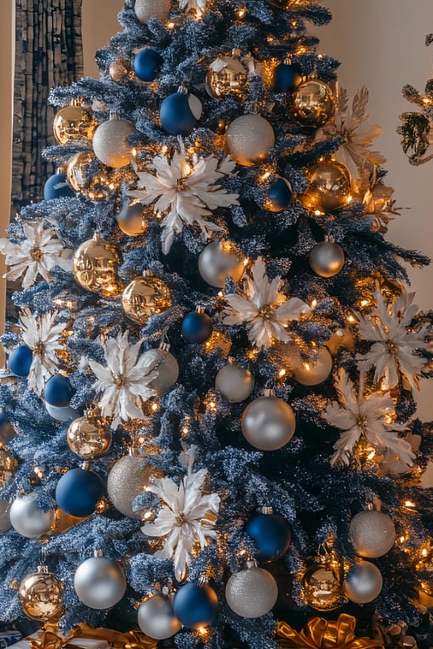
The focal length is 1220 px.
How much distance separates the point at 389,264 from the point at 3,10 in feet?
5.98

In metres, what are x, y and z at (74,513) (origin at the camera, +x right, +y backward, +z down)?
(-0.38, -3.25, 0.50)

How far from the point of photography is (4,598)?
3.39 meters

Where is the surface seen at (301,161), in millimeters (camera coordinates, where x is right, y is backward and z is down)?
(232, -3291, -445)

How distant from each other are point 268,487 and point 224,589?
324 mm

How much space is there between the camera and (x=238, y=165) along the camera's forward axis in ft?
10.5

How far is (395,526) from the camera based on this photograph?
3.36m

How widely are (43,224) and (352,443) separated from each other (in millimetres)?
1083

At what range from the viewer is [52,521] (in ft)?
11.2

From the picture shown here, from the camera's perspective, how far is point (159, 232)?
129 inches

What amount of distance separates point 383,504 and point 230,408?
51 centimetres

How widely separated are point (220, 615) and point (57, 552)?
0.52 metres

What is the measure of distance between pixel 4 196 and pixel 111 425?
4.47 feet

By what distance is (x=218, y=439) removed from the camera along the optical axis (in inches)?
127

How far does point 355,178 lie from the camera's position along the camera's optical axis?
3.39m

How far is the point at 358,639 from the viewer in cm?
337

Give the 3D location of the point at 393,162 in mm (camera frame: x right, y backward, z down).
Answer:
(678, -4636, -624)

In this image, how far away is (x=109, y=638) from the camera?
3.45 metres
